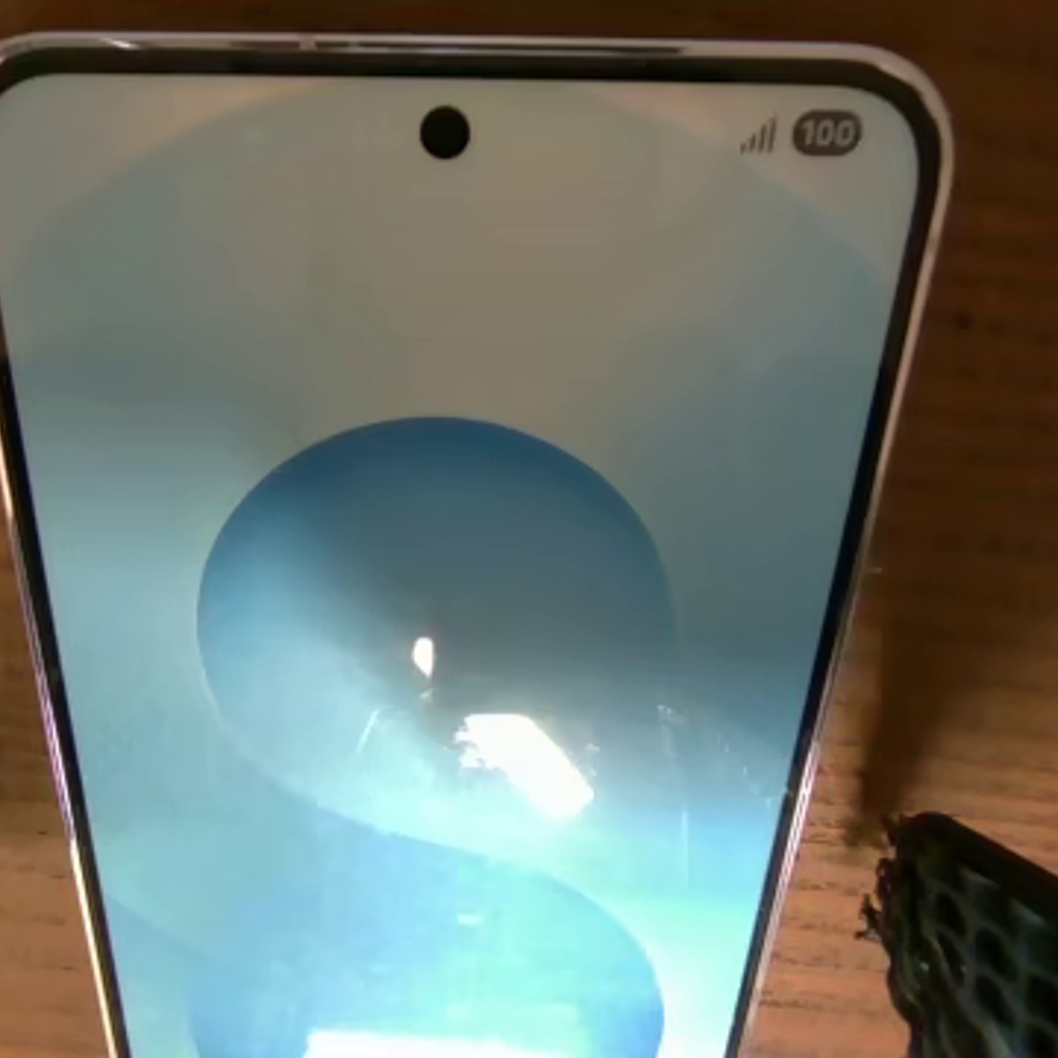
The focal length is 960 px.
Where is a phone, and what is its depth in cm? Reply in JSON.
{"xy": [448, 307], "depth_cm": 7.2}
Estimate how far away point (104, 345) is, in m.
0.07
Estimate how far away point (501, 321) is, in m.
0.07
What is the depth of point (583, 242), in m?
0.07
